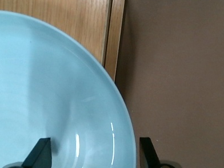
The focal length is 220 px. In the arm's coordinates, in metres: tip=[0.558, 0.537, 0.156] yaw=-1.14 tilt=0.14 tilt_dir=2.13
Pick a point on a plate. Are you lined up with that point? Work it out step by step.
Plate: at (11, 111)
Where the gripper would land: (94, 146)
Gap right in the picture ≈ -0.053 m
Gap up in the picture ≈ 0.031 m
Picture right, in the arm's axes = (cos(yaw), sin(yaw)) = (cos(-1.14), sin(-1.14)) = (0.418, -0.909)
Picture up, in the arm's axes = (-sin(yaw), cos(yaw)) = (0.909, 0.418)
Move = gap right · picture right + gap up · picture up = -0.053 · (0.418, -0.909) + 0.031 · (0.909, 0.418) = (0.006, 0.061) m
New position = tip + move = (0.558, 0.537) + (0.006, 0.061) = (0.564, 0.598) m
Distance to move = √(0.006² + 0.061²) = 0.061 m
Lined up (within 0.02 m)? 0.061 ≥ 0.02, so no
